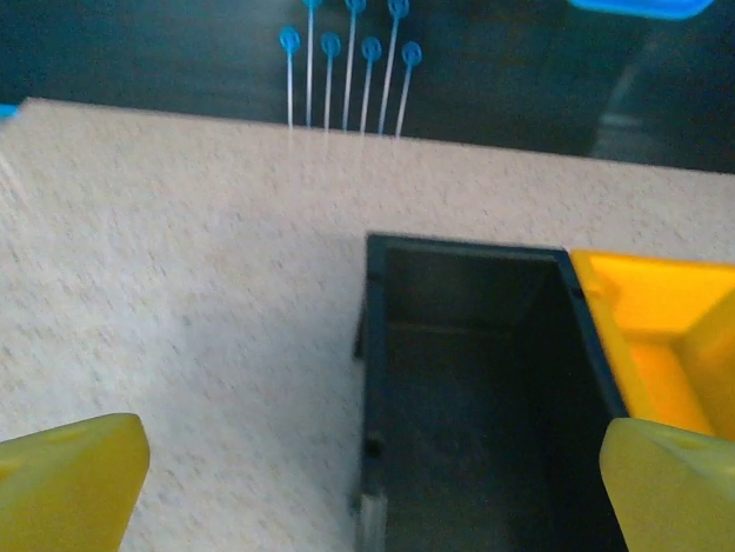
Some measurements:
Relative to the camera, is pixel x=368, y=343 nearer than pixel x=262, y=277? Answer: Yes.
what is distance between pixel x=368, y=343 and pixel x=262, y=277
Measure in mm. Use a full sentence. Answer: Taking depth into account, pixel x=368, y=343 and pixel x=262, y=277 are 145 mm apart.
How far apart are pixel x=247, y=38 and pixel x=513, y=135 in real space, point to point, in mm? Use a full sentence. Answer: The estimated distance from pixel x=513, y=135 to pixel x=247, y=38 is 275 mm.
